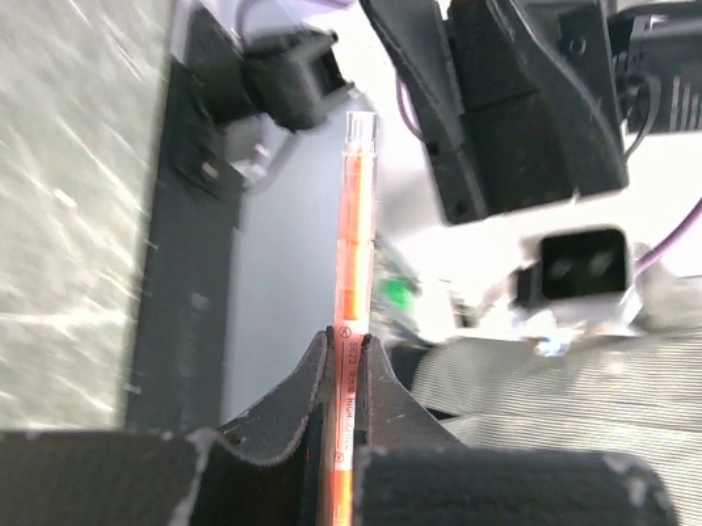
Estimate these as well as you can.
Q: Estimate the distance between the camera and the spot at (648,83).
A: Around 25.5 cm.
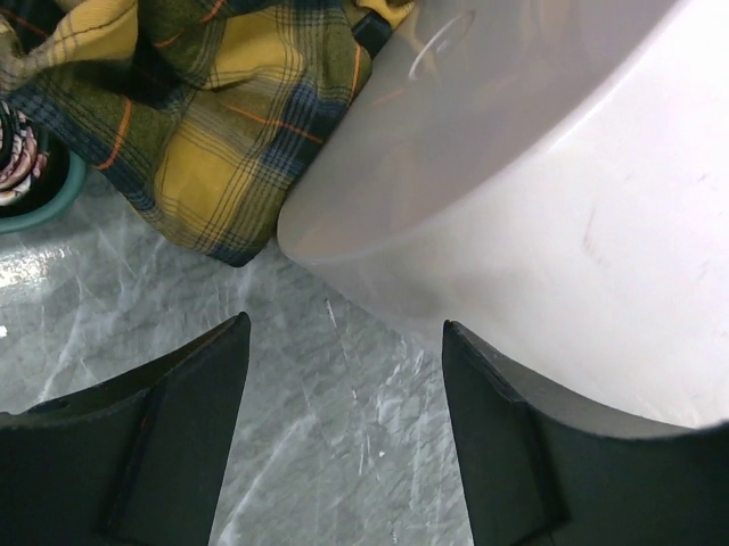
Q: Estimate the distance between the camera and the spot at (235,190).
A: Around 24.5 cm.
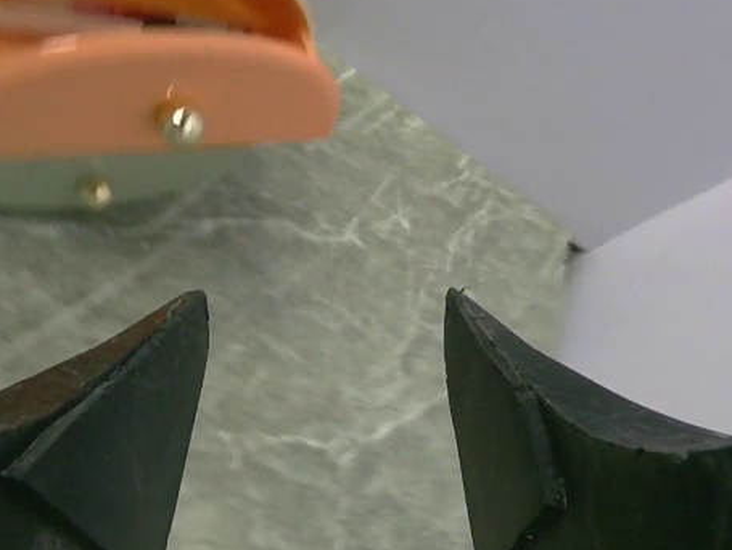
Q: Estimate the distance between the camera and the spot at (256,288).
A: Around 51.8 cm.
